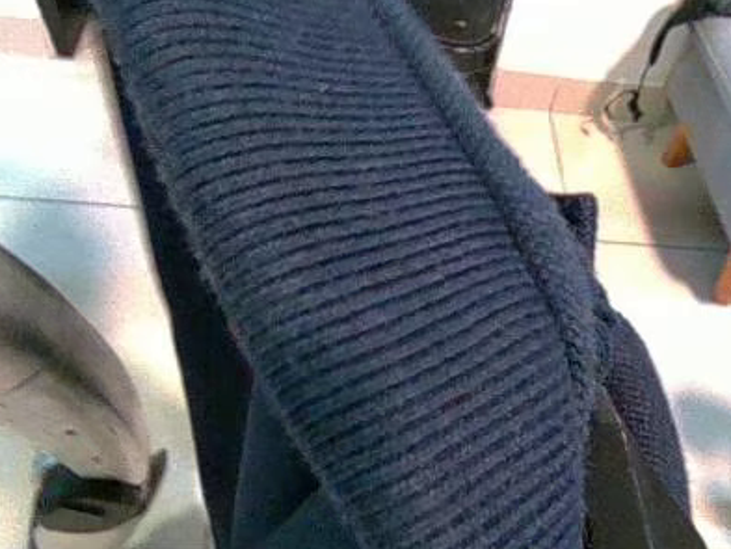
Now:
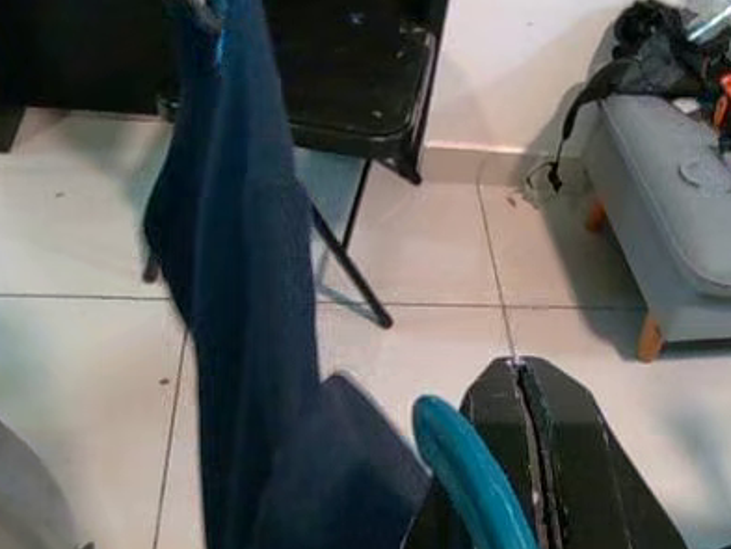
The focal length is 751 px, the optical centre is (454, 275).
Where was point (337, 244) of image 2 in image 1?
hidden
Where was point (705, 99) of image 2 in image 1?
out of view
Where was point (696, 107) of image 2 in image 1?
out of view
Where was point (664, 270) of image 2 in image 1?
out of view
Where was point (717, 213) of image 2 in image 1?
out of view
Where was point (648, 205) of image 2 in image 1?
out of view
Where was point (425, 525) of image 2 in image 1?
on the gripper
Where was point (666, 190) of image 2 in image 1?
out of view
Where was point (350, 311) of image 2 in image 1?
hidden
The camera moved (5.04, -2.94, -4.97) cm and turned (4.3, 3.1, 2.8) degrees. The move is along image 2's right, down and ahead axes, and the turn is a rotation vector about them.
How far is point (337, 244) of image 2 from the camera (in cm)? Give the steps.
Same point in image 1: hidden, so can't triangulate
Depth ~ 120.3 cm
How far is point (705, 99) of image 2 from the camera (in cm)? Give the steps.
Same point in image 1: out of view, so can't triangulate
Depth ~ 125.8 cm
